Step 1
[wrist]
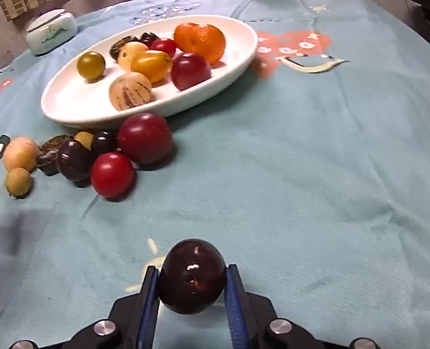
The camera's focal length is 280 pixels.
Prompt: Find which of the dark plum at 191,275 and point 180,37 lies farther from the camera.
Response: point 180,37

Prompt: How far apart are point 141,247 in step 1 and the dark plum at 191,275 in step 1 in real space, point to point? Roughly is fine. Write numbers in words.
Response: seven centimetres

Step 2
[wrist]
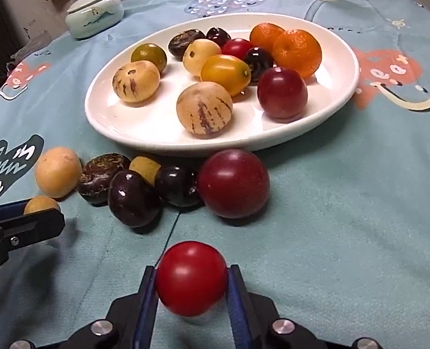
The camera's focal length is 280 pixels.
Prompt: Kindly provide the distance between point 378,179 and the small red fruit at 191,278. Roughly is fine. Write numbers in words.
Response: fourteen centimetres

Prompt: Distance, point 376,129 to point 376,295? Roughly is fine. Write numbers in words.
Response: thirteen centimetres

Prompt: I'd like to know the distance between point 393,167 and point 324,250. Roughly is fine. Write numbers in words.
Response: nine centimetres

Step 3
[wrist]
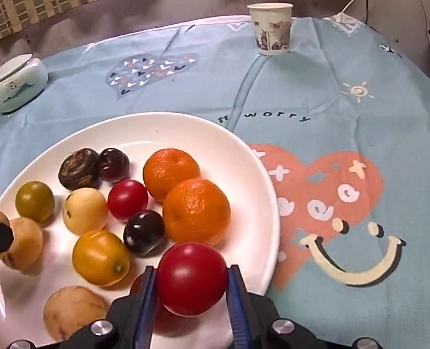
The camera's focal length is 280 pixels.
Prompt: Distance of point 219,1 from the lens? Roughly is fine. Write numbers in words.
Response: ninety-four centimetres

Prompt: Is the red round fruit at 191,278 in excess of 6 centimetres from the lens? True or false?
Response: true

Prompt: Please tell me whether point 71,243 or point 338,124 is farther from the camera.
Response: point 338,124

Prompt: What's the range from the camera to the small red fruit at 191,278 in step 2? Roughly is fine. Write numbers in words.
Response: ten centimetres

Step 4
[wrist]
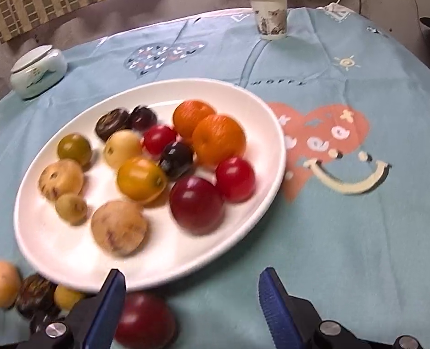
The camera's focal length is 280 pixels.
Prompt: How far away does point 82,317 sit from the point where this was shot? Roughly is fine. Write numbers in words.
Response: eight centimetres

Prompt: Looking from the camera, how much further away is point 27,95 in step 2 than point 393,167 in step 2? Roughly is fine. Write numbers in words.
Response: twenty-one centimetres

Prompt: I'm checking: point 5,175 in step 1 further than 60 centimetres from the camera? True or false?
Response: false

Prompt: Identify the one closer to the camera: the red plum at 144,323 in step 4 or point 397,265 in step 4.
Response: the red plum at 144,323 in step 4

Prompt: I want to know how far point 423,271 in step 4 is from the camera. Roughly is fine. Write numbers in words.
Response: fifteen centimetres

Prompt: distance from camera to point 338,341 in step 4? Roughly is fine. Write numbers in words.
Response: seven centimetres

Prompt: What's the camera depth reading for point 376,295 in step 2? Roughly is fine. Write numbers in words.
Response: twelve centimetres

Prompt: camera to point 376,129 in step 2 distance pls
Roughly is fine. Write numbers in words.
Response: twenty centimetres

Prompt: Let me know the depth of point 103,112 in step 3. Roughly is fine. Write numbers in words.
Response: thirty-six centimetres

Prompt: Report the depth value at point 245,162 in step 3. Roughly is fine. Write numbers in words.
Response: twenty-one centimetres

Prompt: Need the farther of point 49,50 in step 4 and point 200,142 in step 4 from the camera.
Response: point 49,50 in step 4

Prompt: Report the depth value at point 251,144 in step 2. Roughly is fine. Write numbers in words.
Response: seventeen centimetres

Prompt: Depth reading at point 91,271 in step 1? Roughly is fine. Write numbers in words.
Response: sixteen centimetres

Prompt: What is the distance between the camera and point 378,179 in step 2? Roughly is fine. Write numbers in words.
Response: sixteen centimetres

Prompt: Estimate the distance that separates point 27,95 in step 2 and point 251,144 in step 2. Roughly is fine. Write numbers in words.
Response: forty-one centimetres

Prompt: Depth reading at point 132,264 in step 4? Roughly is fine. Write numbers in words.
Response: nineteen centimetres

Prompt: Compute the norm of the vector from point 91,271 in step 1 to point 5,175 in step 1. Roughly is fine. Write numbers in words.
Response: eighteen centimetres

